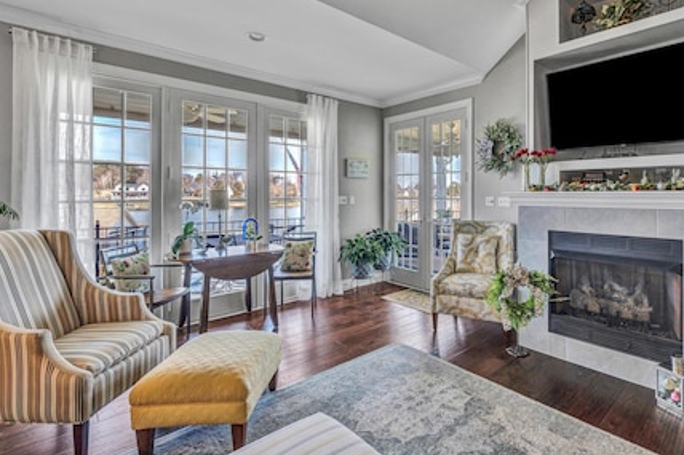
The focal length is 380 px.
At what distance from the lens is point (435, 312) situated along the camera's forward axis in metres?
3.19

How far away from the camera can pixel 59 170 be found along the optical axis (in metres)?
3.24

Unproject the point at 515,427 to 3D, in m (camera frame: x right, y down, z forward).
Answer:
(0.91, 1.02, 1.92)

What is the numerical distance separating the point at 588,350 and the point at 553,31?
2.34 meters

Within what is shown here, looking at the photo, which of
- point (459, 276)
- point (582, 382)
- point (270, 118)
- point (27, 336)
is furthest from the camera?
point (270, 118)

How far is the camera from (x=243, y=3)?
2681 mm

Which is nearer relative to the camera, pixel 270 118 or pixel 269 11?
pixel 269 11

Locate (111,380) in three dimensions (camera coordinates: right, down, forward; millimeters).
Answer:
(-1048, 709, 2109)

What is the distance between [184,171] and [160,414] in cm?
249

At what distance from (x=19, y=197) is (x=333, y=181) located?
2635mm

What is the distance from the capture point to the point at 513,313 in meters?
2.59

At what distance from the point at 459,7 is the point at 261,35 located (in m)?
1.63

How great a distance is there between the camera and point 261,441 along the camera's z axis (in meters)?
1.38

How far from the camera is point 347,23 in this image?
285 cm

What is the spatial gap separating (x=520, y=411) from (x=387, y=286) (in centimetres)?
300

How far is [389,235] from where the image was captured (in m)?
4.93

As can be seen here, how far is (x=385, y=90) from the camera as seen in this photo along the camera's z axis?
4.57 m

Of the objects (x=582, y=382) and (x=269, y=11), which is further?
(x=269, y=11)

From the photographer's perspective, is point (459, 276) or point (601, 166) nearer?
point (601, 166)

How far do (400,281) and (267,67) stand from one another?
3.00m

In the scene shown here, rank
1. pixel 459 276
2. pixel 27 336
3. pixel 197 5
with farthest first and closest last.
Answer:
pixel 459 276 → pixel 197 5 → pixel 27 336

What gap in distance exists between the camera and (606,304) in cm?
248

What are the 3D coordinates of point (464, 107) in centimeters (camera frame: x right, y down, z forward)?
(140, -135, 399)
